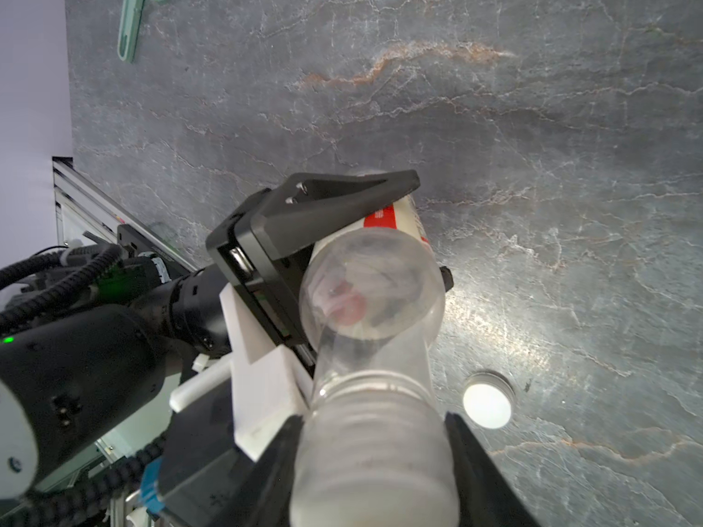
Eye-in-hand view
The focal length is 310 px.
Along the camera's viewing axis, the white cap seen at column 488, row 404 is 9.8 in out.
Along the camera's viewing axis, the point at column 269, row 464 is 2.9 in out.
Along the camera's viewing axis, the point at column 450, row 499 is 2.5 in out.
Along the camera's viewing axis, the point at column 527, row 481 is 9.8 in out.
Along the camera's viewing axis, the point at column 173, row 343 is 7.5 in out.
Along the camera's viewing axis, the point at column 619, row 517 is 8.6 in out.
